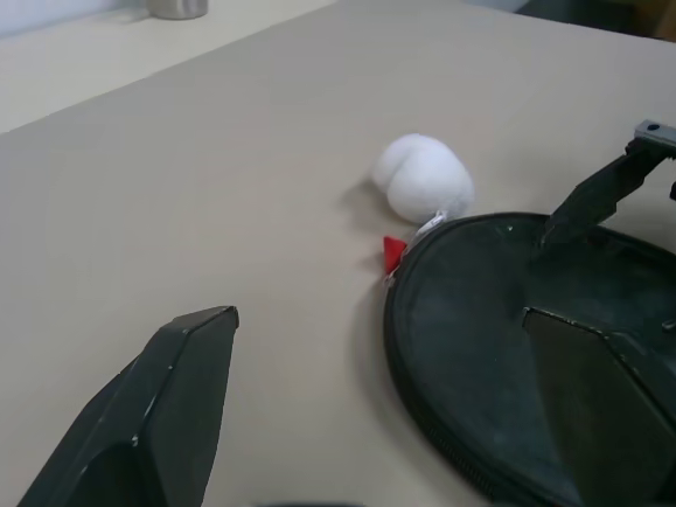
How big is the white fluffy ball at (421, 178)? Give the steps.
Actual size ≈ 6.0 cm
Opposite edges: (389, 146), (457, 215)
Size in the image = √((457 - 389)² + (215 - 146)²) = 97 px
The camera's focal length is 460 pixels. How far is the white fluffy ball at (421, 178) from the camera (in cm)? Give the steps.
Depth = focal length × actual size / size in the image = 460 × 6.0 / 97 = 28.5 cm
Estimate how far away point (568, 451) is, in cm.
8.3
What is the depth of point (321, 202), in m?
0.317
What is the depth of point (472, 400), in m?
0.190
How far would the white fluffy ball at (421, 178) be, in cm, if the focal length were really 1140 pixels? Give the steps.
Depth = focal length × actual size / size in the image = 1140 × 6.0 / 97 = 70.5 cm
